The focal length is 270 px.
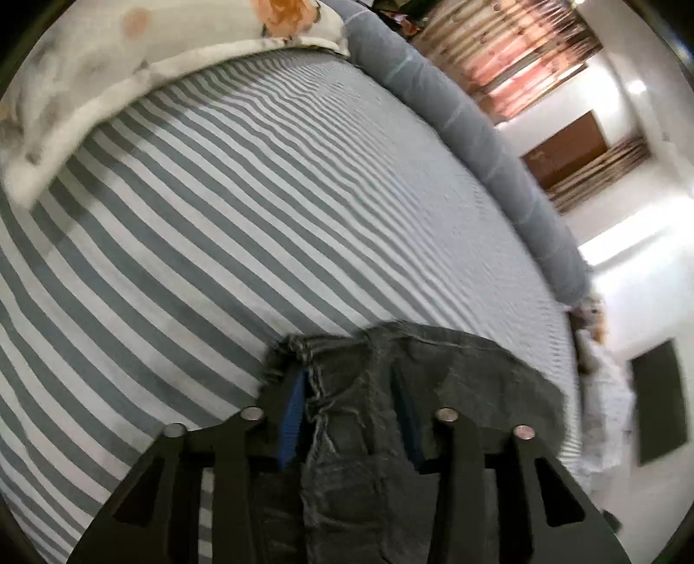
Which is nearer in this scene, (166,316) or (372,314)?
(166,316)

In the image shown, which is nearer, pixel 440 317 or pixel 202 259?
pixel 202 259

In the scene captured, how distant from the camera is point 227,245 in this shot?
13.1 centimetres

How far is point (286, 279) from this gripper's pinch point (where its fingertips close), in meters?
0.057

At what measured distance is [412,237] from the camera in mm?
252

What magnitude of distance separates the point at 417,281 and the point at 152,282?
19.9 cm

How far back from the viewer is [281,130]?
0.643ft

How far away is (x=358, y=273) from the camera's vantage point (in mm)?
185

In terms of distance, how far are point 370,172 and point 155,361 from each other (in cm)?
24.9

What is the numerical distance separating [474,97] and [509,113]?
46.5 centimetres

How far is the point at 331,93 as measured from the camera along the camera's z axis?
0.974 feet

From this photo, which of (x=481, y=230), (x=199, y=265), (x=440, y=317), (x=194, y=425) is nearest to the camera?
(x=194, y=425)

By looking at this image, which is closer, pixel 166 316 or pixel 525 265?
pixel 166 316

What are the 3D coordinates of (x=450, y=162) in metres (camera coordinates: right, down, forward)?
(0.227, -0.294, 0.513)

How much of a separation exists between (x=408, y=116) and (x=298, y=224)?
49.8 cm

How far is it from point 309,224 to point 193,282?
8.8 cm

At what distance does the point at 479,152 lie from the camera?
0.586 meters

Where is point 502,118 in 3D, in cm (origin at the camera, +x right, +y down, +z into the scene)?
(180.0, -204.6, 222.9)

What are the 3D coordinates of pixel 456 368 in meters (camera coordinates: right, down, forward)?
(0.089, 0.062, 0.202)

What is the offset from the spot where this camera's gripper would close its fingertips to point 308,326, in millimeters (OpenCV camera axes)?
(-22, -17, 14)

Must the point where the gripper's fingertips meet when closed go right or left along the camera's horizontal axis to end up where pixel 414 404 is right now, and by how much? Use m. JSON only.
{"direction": "right", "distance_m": 0.021}

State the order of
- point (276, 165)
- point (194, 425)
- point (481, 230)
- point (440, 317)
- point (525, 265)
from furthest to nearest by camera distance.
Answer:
point (525, 265), point (481, 230), point (440, 317), point (276, 165), point (194, 425)

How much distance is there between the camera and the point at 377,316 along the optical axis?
181mm

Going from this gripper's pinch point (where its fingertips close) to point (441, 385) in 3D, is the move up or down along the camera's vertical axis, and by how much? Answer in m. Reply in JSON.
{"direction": "down", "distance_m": 0.035}

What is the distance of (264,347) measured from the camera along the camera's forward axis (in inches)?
4.88

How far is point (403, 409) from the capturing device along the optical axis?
0.077 metres

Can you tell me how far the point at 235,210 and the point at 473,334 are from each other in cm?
23.1
